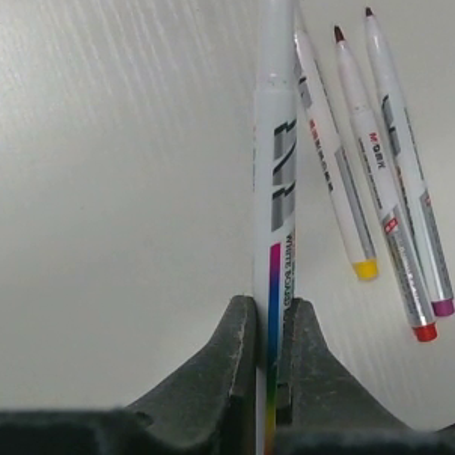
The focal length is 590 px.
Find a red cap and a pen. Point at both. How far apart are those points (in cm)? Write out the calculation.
Red cap: at (422, 332), depth ≈ 25.0 cm
Pen: at (375, 158), depth ≈ 24.0 cm
Offset in the image plane ≈ 7.5 cm
Depth offset = 25.0 − 24.0 = 1.0 cm
Total distance = √(offset in the image plane² + depth offset²) = √(7.5² + 1.0²) = 7.6 cm
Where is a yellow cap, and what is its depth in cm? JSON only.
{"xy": [366, 268], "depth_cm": 24.3}
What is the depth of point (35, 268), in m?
0.214
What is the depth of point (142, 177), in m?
0.223
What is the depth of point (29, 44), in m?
0.211
